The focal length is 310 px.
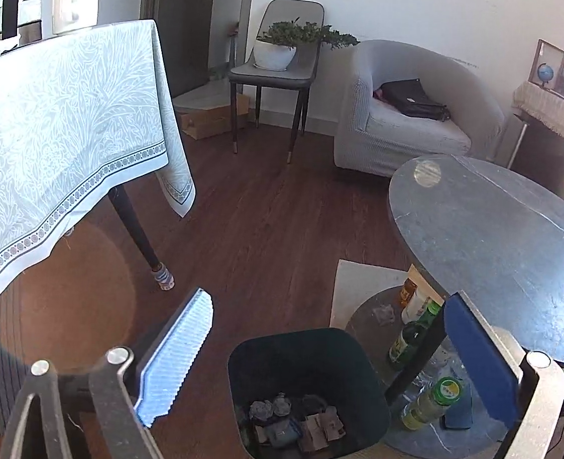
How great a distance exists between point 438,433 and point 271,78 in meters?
1.426

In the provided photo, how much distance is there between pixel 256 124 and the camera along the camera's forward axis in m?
1.899

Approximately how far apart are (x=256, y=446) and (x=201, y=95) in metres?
2.467

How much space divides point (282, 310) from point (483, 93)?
48.41 inches

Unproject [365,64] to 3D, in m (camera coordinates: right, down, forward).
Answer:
(0.326, -0.676, 1.101)

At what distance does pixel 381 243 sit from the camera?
3.623ft

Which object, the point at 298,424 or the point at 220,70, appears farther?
the point at 220,70

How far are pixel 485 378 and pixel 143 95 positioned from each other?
1.911 ft

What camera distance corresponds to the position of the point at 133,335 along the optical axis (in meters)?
0.743

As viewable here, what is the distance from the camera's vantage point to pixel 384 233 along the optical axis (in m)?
1.153

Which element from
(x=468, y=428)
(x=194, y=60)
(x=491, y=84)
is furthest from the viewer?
(x=194, y=60)

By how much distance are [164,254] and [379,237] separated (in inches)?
30.72

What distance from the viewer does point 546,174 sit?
130.3cm

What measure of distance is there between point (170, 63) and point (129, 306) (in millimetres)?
2072

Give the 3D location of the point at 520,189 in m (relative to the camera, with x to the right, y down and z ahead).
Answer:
(0.460, -0.072, 0.466)

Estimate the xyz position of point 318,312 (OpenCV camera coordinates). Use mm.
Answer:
(99, 237, 858)

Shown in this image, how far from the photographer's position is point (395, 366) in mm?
576

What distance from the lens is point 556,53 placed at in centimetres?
105.9

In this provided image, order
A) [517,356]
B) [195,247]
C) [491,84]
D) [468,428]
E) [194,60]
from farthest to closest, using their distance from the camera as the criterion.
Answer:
[194,60] → [491,84] → [195,247] → [468,428] → [517,356]

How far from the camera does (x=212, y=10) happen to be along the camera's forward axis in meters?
2.267

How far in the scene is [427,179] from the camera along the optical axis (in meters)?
0.445

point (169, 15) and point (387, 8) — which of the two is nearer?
point (387, 8)

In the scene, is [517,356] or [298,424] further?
[298,424]
